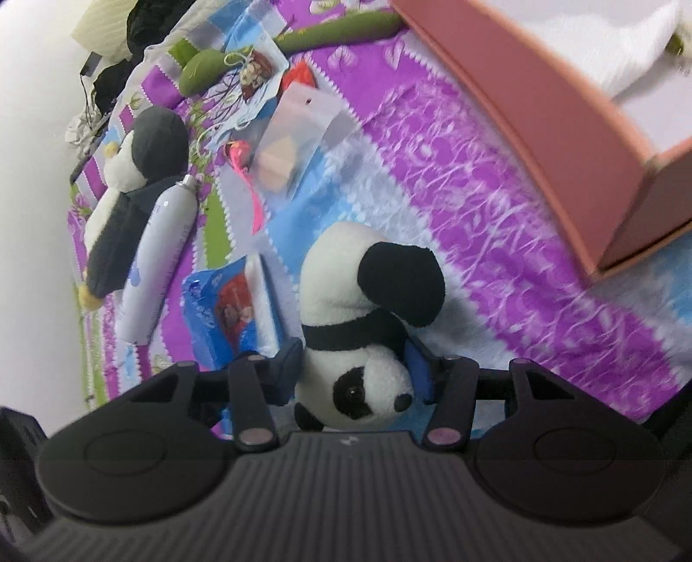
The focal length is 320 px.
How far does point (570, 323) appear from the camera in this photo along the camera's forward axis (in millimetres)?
133

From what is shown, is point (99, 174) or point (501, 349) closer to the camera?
point (501, 349)

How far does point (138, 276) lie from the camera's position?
34.0cm

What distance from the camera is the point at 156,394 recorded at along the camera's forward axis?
6.8cm

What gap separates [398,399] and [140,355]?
0.415 metres

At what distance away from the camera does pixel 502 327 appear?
159 mm

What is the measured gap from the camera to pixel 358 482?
0.045m

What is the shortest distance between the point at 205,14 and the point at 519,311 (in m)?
0.685

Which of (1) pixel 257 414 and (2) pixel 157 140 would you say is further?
(2) pixel 157 140

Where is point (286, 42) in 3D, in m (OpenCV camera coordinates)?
(-0.081, -0.276, 0.319)

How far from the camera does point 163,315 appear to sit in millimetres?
362

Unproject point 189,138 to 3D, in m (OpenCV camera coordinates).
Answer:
(-0.244, -0.192, 0.411)

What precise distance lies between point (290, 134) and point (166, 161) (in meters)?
0.239

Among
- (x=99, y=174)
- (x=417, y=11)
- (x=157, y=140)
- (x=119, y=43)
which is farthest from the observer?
(x=119, y=43)

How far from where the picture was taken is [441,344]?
0.177 metres

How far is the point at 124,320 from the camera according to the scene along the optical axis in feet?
1.114

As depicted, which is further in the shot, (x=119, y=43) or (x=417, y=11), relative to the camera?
(x=119, y=43)

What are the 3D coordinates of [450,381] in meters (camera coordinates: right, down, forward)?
(0.026, 0.031, 0.080)

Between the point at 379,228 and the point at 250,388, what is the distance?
16.2 cm

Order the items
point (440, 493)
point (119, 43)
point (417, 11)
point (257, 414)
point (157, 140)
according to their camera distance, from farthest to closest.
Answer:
point (119, 43), point (157, 140), point (417, 11), point (257, 414), point (440, 493)

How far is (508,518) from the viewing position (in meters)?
0.033

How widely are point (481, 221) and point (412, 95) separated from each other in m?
0.112

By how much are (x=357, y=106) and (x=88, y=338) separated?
82.8 centimetres
